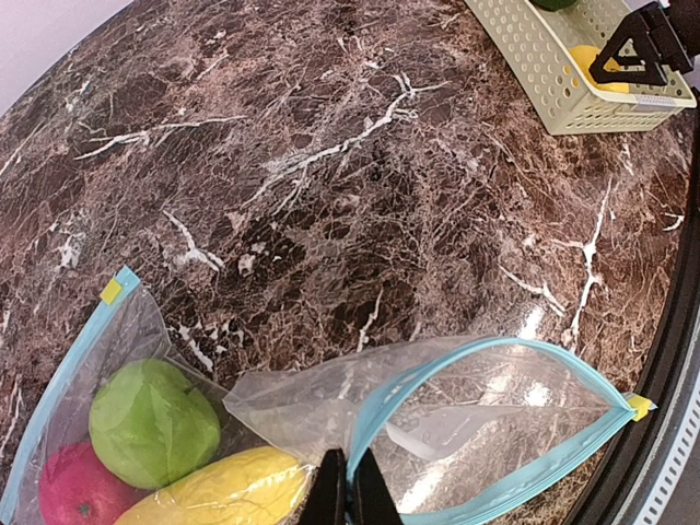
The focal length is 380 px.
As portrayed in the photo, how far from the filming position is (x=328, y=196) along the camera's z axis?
28.2cm

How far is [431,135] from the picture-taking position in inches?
12.01

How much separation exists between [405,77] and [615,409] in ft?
1.04

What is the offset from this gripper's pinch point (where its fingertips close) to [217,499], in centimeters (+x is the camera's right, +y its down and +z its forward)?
(-6.5, 6.4, 6.4)

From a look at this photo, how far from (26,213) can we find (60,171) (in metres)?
0.05

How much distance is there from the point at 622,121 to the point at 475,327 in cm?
28.6

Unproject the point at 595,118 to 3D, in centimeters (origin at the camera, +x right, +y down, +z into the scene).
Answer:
(24.6, -14.0, 28.6)

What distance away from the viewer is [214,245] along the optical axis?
26.6 cm

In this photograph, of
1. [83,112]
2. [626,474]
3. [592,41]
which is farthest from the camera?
[592,41]

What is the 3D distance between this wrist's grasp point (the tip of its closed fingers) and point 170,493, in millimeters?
129

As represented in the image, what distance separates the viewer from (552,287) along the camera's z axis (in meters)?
0.27

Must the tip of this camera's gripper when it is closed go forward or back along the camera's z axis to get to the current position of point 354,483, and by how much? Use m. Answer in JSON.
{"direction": "back", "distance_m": 0.019}

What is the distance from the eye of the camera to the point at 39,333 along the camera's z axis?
236 mm

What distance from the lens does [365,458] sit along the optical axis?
8.1 centimetres

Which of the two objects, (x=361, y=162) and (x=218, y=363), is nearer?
(x=218, y=363)

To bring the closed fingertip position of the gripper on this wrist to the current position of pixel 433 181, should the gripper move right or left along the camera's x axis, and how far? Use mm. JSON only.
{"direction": "right", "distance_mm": 72}

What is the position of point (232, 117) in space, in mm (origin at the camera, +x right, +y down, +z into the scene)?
(-94, -126, 299)

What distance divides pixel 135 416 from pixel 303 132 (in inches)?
9.54

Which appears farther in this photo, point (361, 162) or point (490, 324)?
point (361, 162)

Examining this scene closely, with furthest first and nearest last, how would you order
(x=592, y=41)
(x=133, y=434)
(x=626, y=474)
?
(x=592, y=41)
(x=626, y=474)
(x=133, y=434)

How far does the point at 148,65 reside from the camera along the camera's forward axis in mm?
315

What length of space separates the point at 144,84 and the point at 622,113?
47.5 cm

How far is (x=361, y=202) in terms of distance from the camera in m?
0.28

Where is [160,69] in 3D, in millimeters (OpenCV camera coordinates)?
(-182, -196, 313)

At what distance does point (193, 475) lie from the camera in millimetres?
168

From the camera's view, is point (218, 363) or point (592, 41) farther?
point (592, 41)

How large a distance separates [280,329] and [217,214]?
10.0cm
